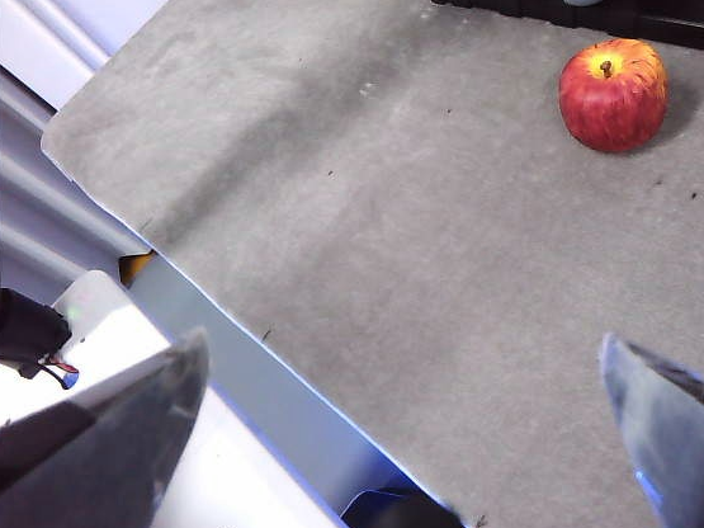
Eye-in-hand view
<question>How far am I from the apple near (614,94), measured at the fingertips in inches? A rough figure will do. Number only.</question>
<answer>12</answer>
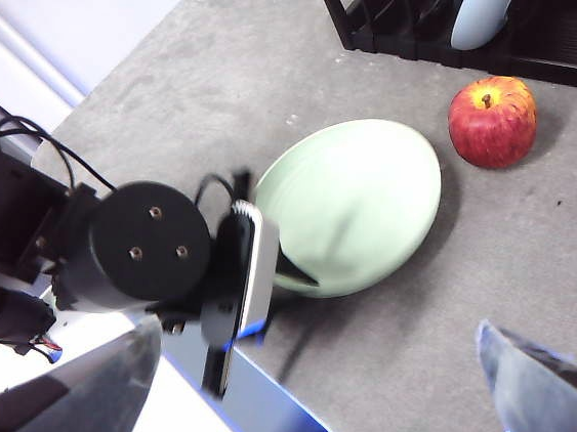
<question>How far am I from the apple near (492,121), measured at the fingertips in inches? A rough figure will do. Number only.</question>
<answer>12</answer>
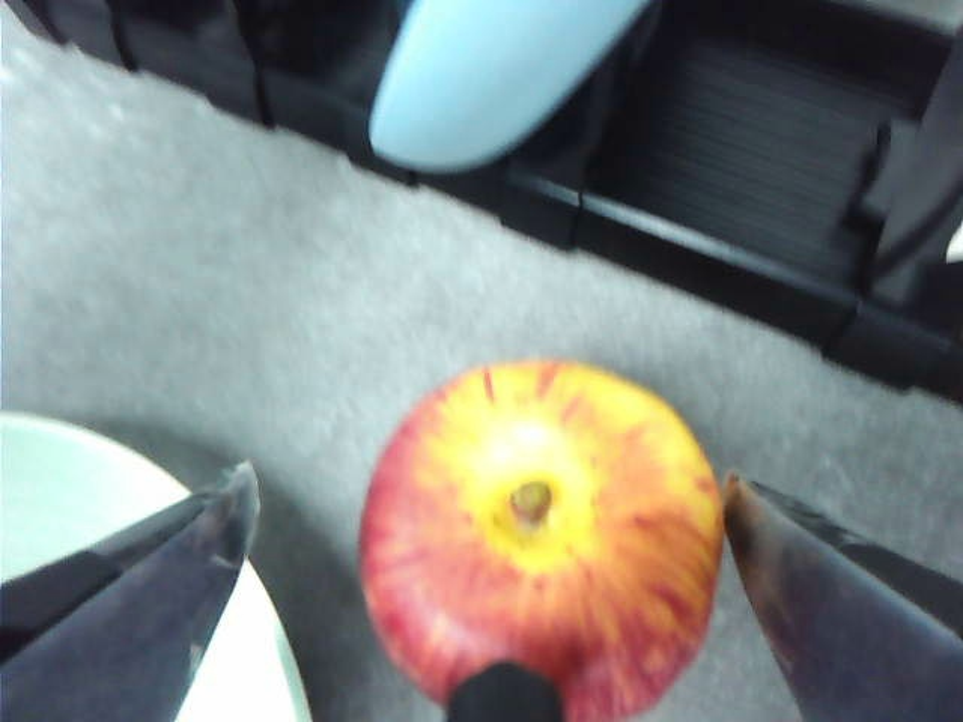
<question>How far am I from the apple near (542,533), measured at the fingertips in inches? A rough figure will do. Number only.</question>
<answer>1</answer>
